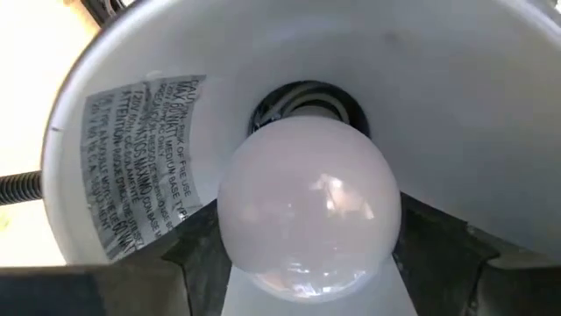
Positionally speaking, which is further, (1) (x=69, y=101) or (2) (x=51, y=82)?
(2) (x=51, y=82)

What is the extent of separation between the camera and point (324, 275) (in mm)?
77

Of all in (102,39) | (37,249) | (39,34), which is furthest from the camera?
(39,34)

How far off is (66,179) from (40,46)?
1.203 ft

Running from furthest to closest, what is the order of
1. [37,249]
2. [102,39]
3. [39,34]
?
1. [39,34]
2. [37,249]
3. [102,39]

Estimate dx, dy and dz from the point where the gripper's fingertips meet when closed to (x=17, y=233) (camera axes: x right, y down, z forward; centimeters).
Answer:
(-26.4, 5.7, 16.3)

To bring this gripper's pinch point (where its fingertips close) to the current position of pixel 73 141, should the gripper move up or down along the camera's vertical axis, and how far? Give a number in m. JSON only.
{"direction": "up", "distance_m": 0.022}

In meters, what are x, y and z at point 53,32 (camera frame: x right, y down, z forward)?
(-0.286, -0.156, 0.356)

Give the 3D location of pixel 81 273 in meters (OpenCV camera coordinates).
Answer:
(-0.025, 0.015, 0.036)

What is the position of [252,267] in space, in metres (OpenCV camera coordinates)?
(-0.008, 0.031, 0.079)

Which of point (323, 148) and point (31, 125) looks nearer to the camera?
point (323, 148)

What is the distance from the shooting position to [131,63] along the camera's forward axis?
7.1cm

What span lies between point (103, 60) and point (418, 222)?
9.2 cm

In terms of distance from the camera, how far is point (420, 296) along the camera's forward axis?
0.082m

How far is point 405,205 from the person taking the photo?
9.0 cm

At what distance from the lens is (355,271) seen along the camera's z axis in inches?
3.07

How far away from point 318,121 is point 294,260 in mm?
40

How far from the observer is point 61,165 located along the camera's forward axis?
0.250 feet

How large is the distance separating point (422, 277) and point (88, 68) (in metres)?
0.102

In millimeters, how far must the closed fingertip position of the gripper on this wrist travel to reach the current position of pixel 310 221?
33

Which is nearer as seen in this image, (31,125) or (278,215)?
(278,215)

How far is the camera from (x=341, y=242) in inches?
3.03

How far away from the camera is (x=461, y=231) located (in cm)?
7.3

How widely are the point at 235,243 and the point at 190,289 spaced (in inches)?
0.65

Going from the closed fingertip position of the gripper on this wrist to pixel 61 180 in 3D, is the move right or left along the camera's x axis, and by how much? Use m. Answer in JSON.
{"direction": "left", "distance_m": 0.071}

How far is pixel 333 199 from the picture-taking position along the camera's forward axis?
0.075m
